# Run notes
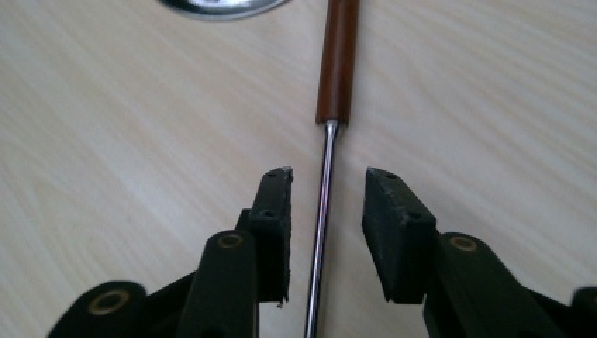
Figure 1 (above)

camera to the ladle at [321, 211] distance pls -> 0.149 m
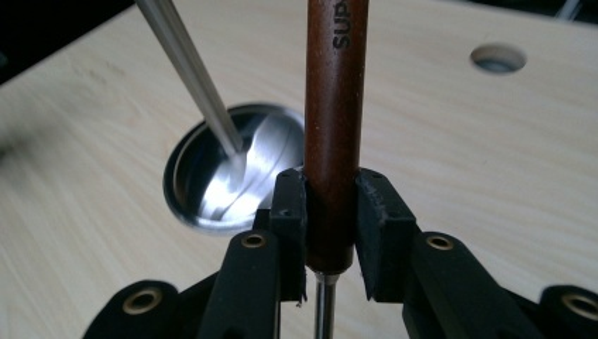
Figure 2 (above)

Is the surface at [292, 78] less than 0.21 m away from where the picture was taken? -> nope
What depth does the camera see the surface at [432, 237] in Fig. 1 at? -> 0.071 m
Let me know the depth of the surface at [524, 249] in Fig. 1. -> 0.142 m
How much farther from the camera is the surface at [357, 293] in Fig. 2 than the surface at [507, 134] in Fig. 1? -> 0.051 m
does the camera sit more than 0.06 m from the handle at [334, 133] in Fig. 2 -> yep
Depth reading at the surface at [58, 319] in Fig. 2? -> 0.231 m
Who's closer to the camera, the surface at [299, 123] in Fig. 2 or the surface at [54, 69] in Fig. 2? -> the surface at [299, 123] in Fig. 2
